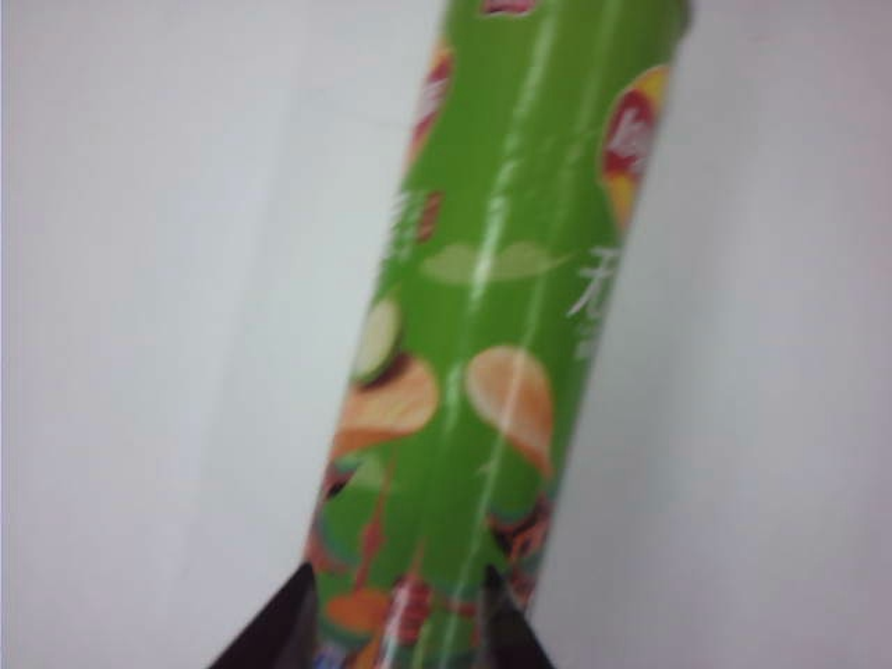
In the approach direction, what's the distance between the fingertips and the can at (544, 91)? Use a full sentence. Along where the gripper points, the separation between its tips and the can at (544, 91) is 0.102 meters.
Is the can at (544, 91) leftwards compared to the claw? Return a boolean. false
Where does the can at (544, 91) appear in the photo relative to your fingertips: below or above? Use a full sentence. The can at (544, 91) appears above the fingertips in the photo.
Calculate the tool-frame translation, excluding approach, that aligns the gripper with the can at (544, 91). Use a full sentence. The sideways and vertical offset from the gripper's axis to the can at (544, 91) is 0.030 meters to the right and 0.056 meters up.
